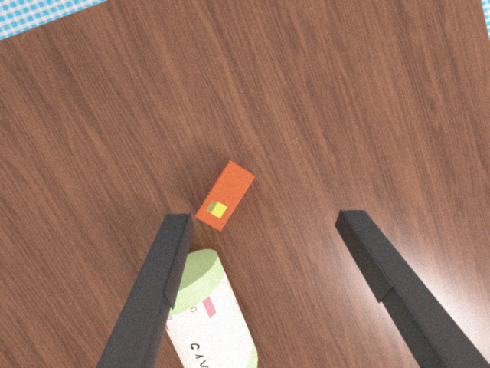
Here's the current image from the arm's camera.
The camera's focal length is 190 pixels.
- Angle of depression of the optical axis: 82 deg
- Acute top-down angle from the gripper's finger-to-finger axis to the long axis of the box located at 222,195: 57 deg
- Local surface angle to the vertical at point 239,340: 35 deg
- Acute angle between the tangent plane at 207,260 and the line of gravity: 0 deg
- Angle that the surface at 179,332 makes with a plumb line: 70 deg
